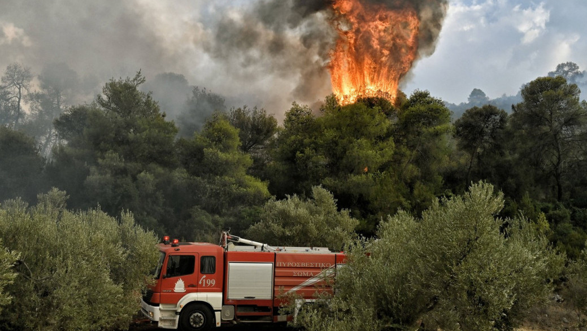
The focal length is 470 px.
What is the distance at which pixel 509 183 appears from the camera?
5899 centimetres

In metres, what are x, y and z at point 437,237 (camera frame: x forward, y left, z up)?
(15.47, -4.74, -2.38)

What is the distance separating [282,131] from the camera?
70.4 metres

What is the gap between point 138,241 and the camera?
2336cm

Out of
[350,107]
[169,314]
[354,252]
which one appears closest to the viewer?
[354,252]

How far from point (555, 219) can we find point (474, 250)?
45.3m

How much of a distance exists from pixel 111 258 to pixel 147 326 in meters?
6.21

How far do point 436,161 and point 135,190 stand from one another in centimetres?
3999

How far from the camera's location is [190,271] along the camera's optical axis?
75.6ft

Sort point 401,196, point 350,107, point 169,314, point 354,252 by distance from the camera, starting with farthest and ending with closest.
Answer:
point 350,107 > point 401,196 > point 169,314 > point 354,252

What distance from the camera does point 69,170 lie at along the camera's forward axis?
6490cm

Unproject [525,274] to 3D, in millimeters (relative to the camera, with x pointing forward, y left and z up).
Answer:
(15304, -7587, -3571)

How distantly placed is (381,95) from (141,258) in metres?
61.5

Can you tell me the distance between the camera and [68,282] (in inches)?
702

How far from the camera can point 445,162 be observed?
212 feet

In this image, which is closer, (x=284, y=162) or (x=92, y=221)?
(x=92, y=221)

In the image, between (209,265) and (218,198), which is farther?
(218,198)

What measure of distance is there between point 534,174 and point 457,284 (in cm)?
5182

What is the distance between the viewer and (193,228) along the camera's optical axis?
56794 mm

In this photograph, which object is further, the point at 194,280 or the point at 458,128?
the point at 458,128

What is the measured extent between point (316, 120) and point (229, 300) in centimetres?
4818

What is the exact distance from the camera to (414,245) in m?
16.5

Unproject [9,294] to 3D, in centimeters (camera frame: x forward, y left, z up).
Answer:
(1808, 1088, -494)
